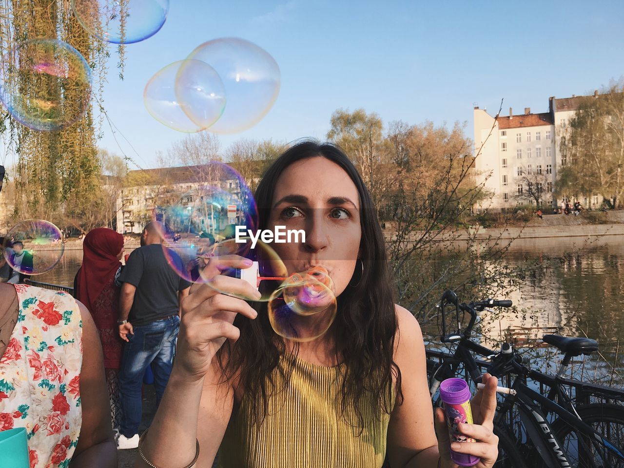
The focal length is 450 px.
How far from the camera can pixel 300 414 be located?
5.40 ft

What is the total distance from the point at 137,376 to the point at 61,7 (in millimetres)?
4412

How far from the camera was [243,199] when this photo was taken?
2.65 metres

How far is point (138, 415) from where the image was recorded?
15.7 feet

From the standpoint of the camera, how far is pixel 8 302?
143cm

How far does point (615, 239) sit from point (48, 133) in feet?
114

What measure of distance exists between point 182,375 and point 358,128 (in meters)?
31.4

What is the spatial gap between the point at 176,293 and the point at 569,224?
39.1 metres

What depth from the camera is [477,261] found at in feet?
20.1

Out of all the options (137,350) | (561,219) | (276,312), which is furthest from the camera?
(561,219)

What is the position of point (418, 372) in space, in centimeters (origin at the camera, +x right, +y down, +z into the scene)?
(43, 56, 183)

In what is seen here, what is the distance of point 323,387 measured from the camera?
1.70 metres

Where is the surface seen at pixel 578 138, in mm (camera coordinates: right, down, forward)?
(28258, -10161, 48219)

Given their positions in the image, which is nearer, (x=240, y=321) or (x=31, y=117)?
(x=240, y=321)

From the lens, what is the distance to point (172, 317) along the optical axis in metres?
5.12

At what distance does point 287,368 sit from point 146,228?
4192 millimetres

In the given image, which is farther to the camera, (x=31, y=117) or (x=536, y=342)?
(x=536, y=342)

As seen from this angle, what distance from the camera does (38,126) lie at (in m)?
5.09

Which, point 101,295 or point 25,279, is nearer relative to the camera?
point 101,295

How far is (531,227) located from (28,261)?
3625 cm

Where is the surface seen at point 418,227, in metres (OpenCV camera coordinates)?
(1.31, -0.08, 5.62)

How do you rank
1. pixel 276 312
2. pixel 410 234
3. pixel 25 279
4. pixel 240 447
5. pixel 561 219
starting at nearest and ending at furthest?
1. pixel 240 447
2. pixel 276 312
3. pixel 410 234
4. pixel 25 279
5. pixel 561 219

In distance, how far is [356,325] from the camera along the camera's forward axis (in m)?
1.79
